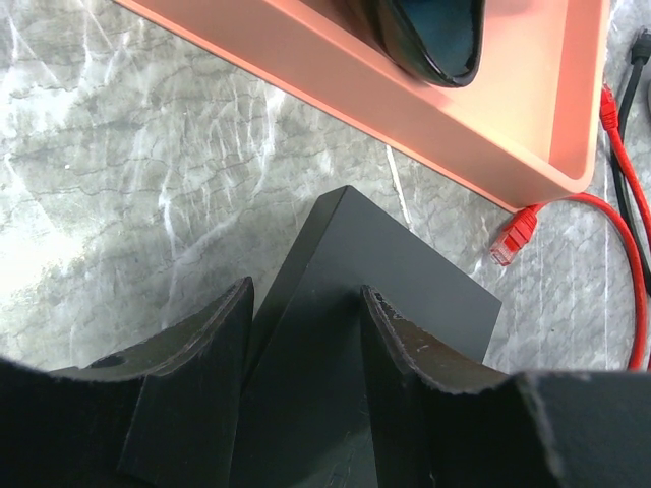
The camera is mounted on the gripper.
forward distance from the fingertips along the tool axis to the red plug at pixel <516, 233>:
2.3 inches
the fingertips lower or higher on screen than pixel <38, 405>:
higher
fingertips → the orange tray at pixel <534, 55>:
8.0 inches
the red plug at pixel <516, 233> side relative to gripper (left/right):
right
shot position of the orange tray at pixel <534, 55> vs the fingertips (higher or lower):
higher
